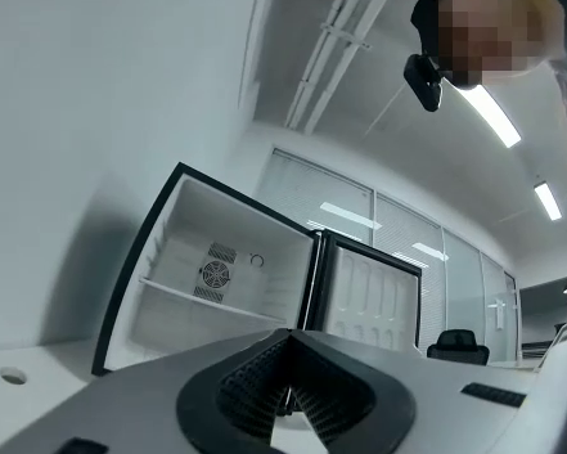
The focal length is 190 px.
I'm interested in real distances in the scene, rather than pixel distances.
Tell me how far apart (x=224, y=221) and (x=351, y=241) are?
1.208ft

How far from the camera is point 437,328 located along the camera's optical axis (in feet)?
5.130

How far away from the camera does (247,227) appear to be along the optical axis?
0.549 metres

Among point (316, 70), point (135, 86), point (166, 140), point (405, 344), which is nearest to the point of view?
point (135, 86)

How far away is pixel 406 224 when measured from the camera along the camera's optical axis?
1903 millimetres

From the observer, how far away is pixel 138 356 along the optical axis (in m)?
0.311

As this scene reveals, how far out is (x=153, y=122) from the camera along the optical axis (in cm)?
47.0

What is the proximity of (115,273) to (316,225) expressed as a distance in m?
1.374

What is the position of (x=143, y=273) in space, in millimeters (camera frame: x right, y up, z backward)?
(-297, -96, -355)

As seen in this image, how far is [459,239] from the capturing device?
2.124m

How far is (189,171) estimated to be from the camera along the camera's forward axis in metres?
0.412

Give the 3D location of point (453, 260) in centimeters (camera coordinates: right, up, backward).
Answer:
(211.5, -39.7, -194.3)

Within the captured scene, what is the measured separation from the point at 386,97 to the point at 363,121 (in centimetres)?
46.7

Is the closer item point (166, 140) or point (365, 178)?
point (166, 140)

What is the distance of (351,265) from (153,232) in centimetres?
48.8

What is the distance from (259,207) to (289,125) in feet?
5.672

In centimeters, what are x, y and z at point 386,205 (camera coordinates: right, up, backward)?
(108.3, 23.8, -190.7)

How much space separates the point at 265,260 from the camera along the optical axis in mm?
683

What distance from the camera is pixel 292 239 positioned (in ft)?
1.861

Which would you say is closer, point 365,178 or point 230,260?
point 230,260

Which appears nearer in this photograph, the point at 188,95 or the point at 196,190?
the point at 196,190

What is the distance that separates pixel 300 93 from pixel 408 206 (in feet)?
5.394

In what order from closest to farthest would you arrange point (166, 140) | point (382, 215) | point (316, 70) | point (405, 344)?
1. point (405, 344)
2. point (166, 140)
3. point (316, 70)
4. point (382, 215)
